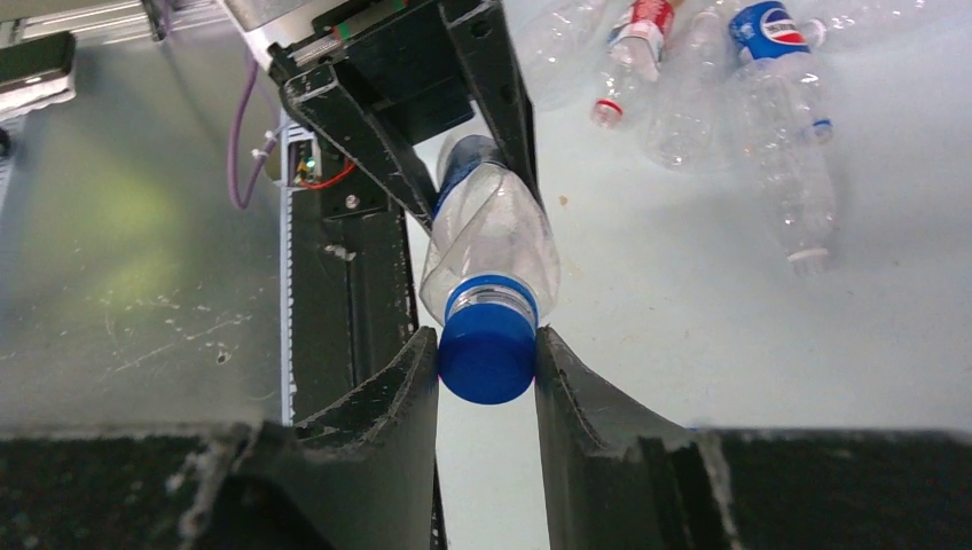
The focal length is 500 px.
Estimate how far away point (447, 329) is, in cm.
14.0
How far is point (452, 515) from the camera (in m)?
0.409
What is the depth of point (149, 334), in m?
0.493
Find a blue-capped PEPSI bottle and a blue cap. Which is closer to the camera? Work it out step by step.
Blue-capped PEPSI bottle: pixel (763, 31), depth ~ 51.7 cm
Blue cap: pixel (487, 346), depth ~ 13.4 cm
Compare the depths: 13.4 < 51.7
Closer: blue cap
